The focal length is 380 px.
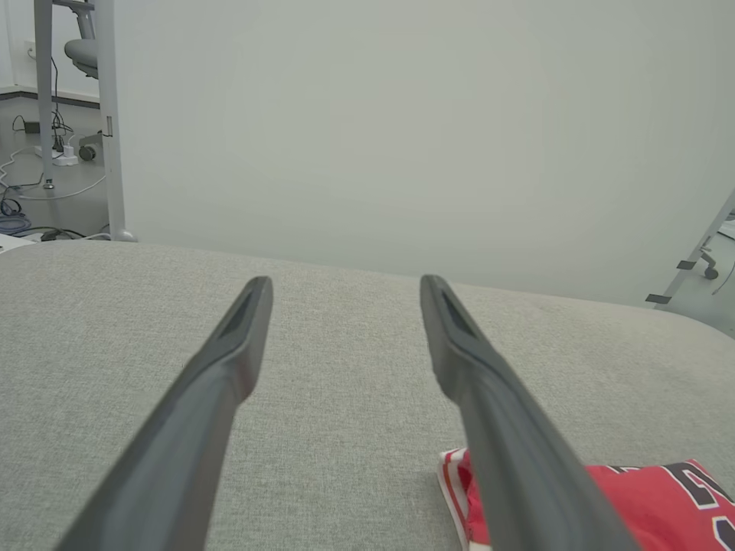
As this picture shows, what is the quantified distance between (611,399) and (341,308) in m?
0.277

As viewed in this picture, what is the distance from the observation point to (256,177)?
653 mm

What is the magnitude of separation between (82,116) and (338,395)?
3.008 m

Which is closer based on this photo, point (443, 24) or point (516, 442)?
point (516, 442)

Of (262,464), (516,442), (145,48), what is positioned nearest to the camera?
(516,442)

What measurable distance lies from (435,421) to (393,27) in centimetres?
55.4

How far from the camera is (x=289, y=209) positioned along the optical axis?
692 mm

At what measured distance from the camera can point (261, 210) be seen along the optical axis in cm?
68.8

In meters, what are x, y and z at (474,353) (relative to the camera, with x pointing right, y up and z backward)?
(0.022, -0.016, -0.080)

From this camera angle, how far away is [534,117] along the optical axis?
65.6 cm

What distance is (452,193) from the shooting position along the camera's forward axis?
2.335 feet

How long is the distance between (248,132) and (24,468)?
0.549 meters

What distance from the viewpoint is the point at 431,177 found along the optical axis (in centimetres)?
69.0

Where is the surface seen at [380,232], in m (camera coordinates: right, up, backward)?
(0.025, 0.086, -0.738)

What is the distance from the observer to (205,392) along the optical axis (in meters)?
0.068

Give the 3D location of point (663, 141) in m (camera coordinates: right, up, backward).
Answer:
(0.537, 0.244, -0.708)

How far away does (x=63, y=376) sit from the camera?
0.252m

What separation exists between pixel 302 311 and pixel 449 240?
0.458m

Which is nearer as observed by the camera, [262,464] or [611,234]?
[262,464]

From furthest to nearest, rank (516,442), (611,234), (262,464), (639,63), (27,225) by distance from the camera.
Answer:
(27,225) → (611,234) → (639,63) → (262,464) → (516,442)

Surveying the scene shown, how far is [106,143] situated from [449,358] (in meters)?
0.740

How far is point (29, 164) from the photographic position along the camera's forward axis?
1442mm

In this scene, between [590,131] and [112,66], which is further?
[590,131]
